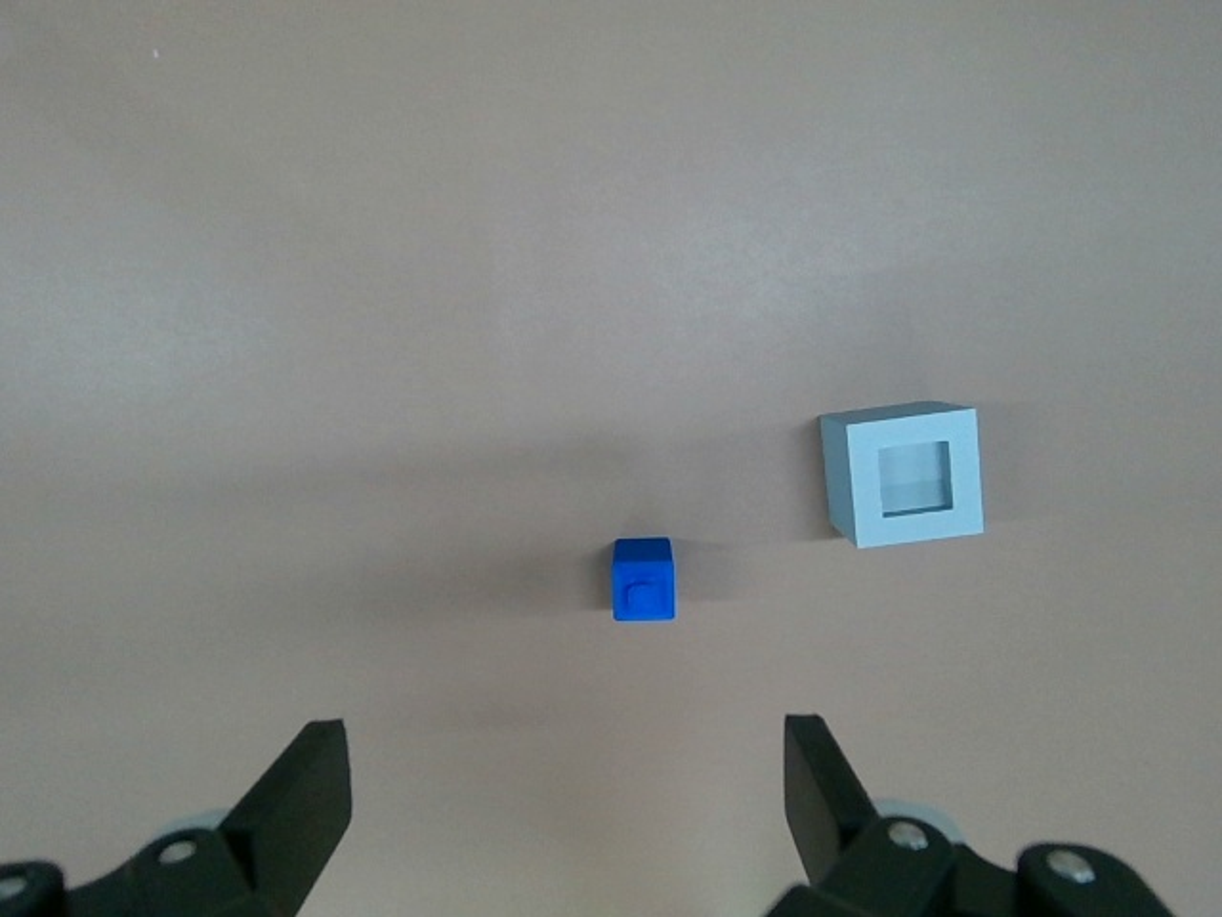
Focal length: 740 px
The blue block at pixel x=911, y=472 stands eight centimetres high.
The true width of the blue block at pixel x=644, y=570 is five centimetres.
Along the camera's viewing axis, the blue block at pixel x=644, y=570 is fifty-four centimetres out.
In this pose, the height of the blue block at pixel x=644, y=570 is eight centimetres.
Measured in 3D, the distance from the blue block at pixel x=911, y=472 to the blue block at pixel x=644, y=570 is twenty-one centimetres.
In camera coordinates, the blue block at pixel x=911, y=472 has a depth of fifty-three centimetres.
